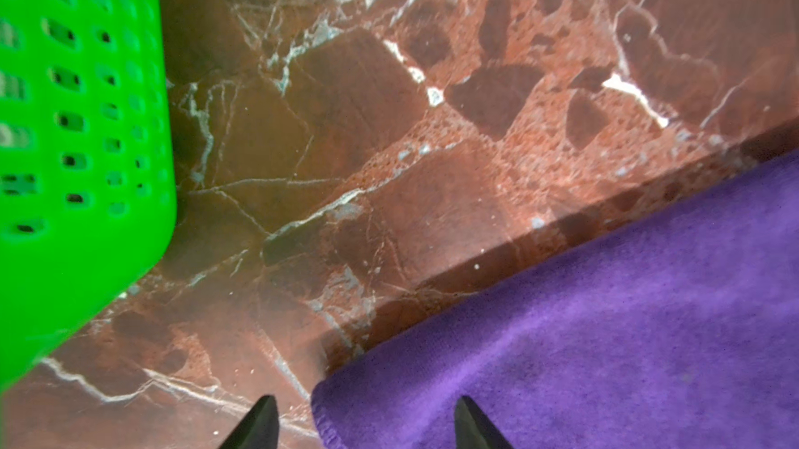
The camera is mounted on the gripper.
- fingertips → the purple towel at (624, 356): 10.5 cm
